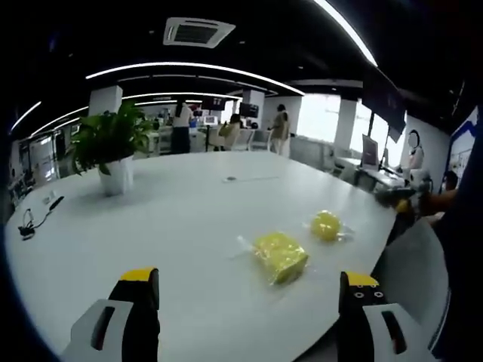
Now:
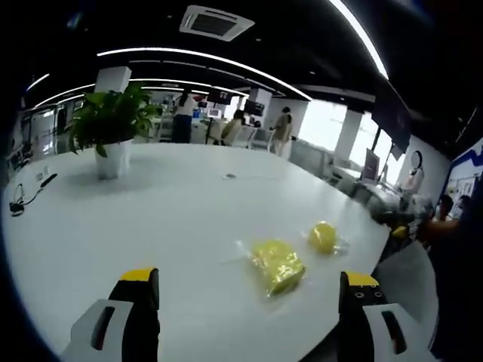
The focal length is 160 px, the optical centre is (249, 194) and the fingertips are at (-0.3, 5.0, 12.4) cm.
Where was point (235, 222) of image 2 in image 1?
[236, 222]
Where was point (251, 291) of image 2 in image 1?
[254, 284]
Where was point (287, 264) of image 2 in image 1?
[289, 254]
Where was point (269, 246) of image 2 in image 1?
[270, 239]
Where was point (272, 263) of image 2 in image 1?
[273, 253]
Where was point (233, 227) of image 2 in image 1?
[235, 227]
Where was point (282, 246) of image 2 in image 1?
[284, 237]
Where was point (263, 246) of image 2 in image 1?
[264, 239]
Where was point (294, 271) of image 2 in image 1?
[297, 260]
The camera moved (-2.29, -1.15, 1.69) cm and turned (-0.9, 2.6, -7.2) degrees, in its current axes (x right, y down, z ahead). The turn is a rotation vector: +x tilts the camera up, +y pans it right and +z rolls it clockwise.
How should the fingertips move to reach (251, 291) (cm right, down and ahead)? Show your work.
Same point in image 1: (254, 284)
Lens distortion: too large to triangulate
Depth by eye ~ 22.8 cm
Right of the camera ~ 0.4 cm
Down from the camera ~ 15.9 cm
From the fingertips = (right, down, depth) - fingertips = (0.4, 15.9, 22.8) - (-0.3, 5.0, 12.4) = (0.7, 10.9, 10.4) cm
Is that point where the fingertips would close? no
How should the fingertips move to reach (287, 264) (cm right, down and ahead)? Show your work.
Same point in image 1: (289, 254)
Lens distortion: too large to triangulate
Depth by eye ~ 24.9 cm
Right of the camera ~ 6.4 cm
Down from the camera ~ 11.9 cm
From the fingertips = (right, down, depth) - fingertips = (6.4, 11.9, 24.9) - (-0.3, 5.0, 12.4) = (6.7, 6.9, 12.5) cm
Is that point where the fingertips would close? no
